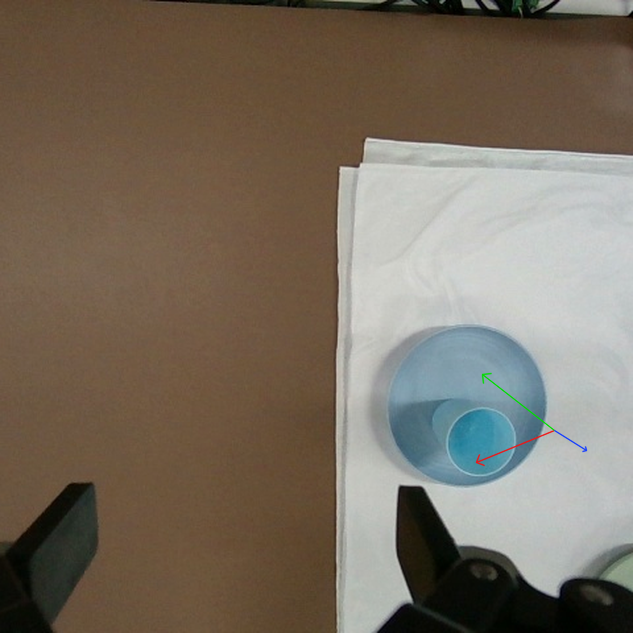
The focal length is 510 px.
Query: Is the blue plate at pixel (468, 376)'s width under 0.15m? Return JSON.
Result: {"result": false}
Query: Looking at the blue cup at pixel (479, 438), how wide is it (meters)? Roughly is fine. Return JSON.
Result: {"result_m": 0.09}
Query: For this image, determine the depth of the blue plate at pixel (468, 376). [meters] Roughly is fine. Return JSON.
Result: {"result_m": 0.63}
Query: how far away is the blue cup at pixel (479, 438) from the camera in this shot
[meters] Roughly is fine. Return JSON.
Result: {"result_m": 0.59}
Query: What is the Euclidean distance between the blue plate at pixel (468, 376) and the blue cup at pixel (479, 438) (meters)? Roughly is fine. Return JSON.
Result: {"result_m": 0.08}
